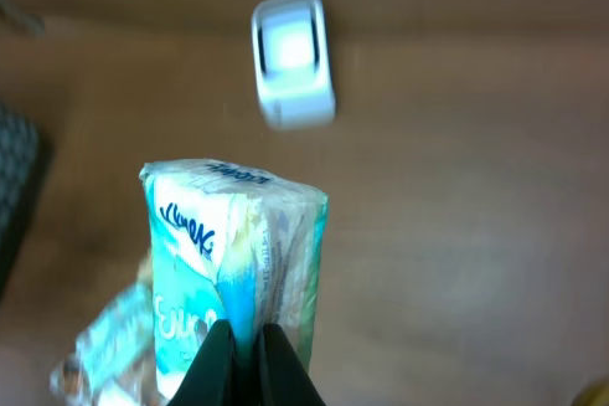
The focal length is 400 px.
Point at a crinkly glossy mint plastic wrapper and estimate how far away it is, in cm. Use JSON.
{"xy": [236, 217], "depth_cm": 9.0}
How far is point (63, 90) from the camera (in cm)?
73.4
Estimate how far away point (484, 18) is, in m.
0.449
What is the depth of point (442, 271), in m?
0.419
